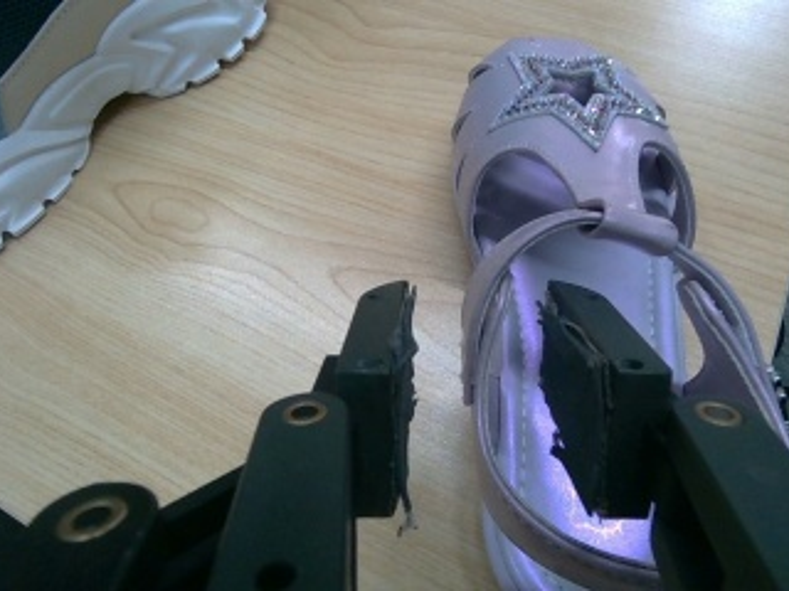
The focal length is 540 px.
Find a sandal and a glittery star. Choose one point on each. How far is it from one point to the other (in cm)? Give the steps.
Sandal: pixel (573, 188), depth ≈ 10.5 cm
Glittery star: pixel (573, 89), depth ≈ 14.5 cm
Offset across the image ≈ 3.6 cm
Depth offset = 14.5 - 10.5 = 4.0 cm
Total distance = sqrt(offset across the image^2 + depth offset^2) = sqrt(3.6^2 + 4.0^2) = 5.4 cm
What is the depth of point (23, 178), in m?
0.19
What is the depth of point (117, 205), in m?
0.20
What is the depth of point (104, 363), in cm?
17.1
